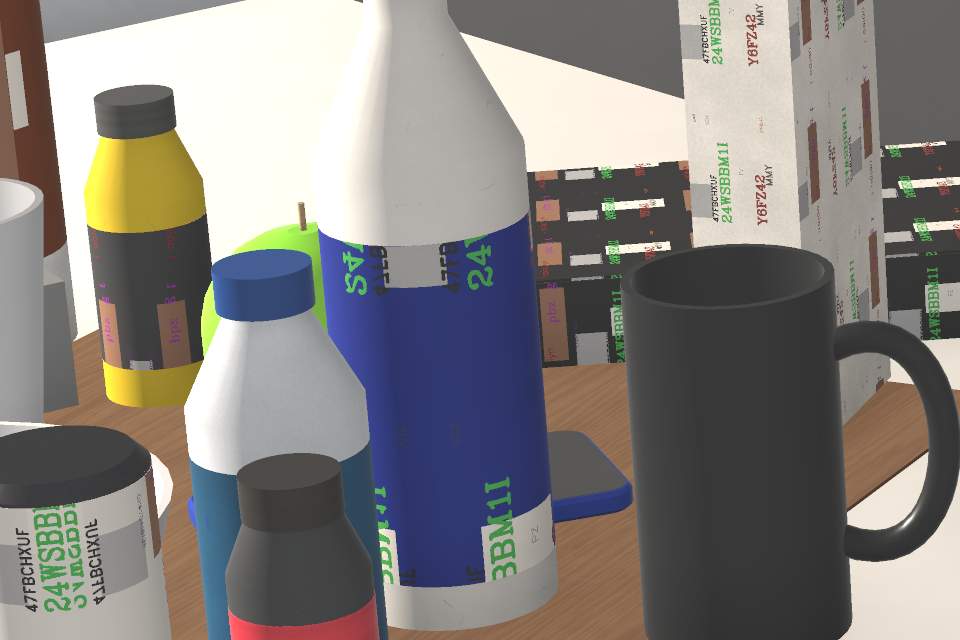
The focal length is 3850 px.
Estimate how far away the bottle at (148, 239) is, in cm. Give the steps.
Real size ~ 12.2 cm
Opposite edges: (132, 85), (166, 406)
Apparent size = sqrt((166 - 132)**2 + (406 - 85)**2) = 323 px
Distance from the camera = focal length * real size / apparent size = 3850 * 12.2 / 323 = 145.4 cm
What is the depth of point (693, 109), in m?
1.327
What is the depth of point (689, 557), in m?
1.178
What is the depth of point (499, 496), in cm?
121.9
